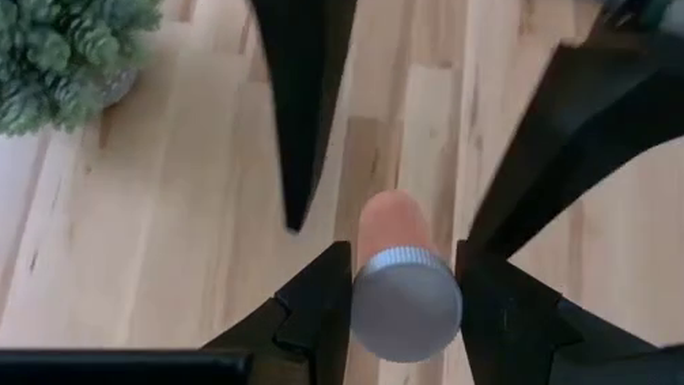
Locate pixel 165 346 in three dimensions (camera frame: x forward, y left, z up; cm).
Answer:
(31.7, 12.4, -10.8)

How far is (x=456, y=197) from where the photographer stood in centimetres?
33.2

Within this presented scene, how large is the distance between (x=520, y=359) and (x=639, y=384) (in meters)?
0.026

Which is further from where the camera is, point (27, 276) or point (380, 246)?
point (27, 276)

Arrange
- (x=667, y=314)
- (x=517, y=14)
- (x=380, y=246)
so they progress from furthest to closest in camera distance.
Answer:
(x=517, y=14) → (x=667, y=314) → (x=380, y=246)

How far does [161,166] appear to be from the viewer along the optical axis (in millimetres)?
340

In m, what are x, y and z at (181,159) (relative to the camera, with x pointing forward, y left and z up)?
(0.341, 0.121, 0.025)

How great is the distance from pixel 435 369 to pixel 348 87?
0.726ft

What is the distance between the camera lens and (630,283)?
31.8 centimetres

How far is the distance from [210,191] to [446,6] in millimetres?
243

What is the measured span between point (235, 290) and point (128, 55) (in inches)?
6.77

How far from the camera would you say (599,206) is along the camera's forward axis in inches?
12.95

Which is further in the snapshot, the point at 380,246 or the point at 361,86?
the point at 361,86

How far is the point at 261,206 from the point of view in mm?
333

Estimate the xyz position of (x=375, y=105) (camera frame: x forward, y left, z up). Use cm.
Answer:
(34.6, -2.7, 6.9)

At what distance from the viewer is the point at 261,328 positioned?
0.212ft

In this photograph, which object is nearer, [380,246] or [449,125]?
[380,246]

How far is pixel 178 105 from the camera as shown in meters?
0.348

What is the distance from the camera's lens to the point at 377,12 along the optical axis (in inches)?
14.20

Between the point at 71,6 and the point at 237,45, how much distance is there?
5.03 inches

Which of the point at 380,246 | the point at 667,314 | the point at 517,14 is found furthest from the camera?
the point at 517,14

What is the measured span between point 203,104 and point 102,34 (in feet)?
0.339

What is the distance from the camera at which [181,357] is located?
0.118ft
